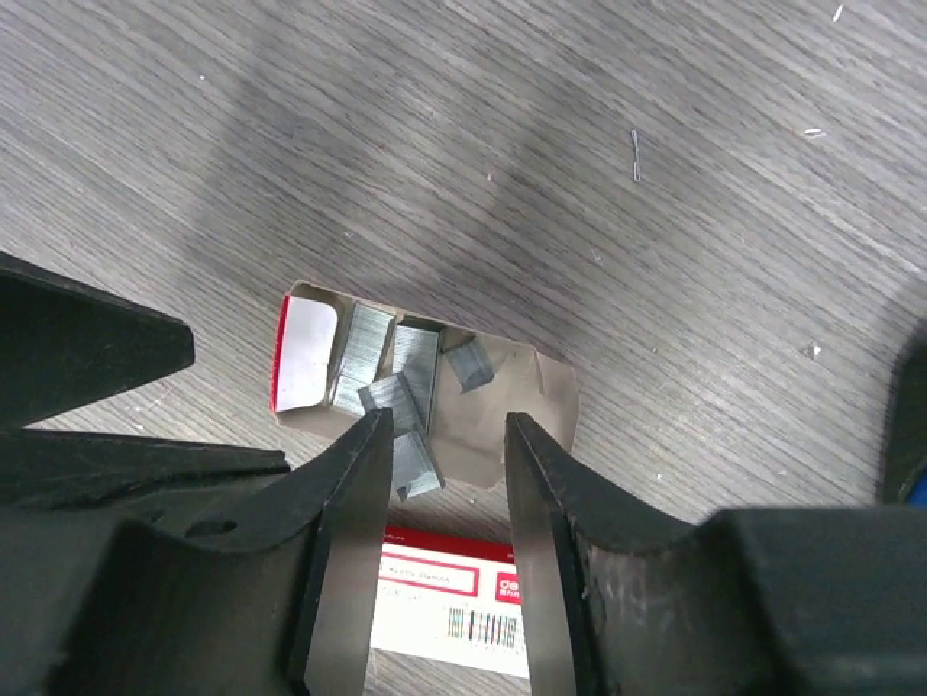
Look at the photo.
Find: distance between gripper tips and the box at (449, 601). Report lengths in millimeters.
58
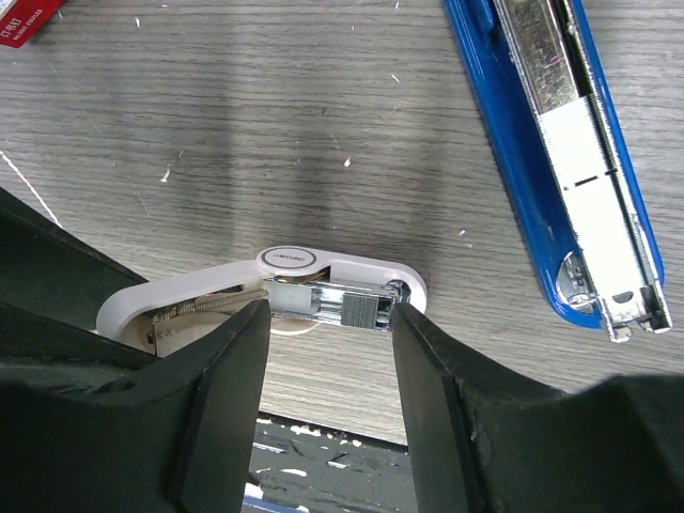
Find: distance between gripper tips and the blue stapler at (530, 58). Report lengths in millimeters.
97
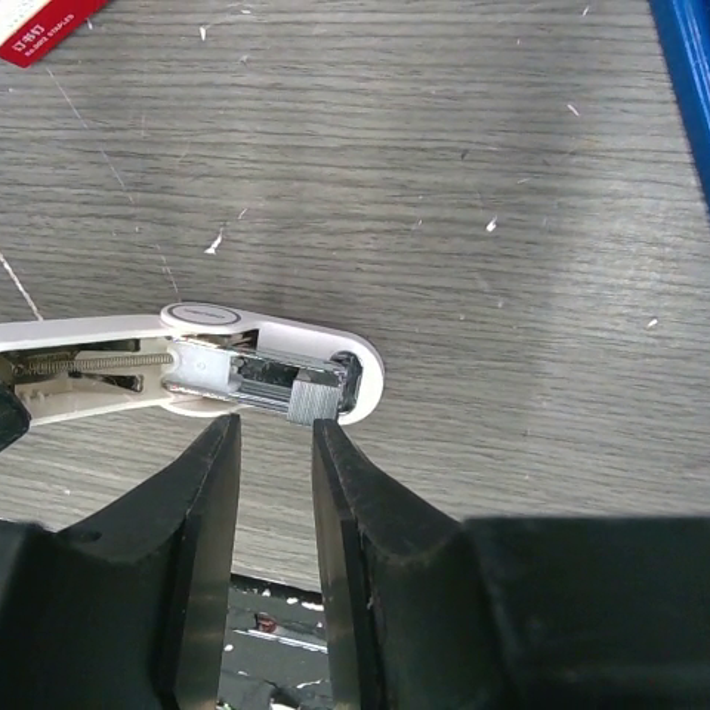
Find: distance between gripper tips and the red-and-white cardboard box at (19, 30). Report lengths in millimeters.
127
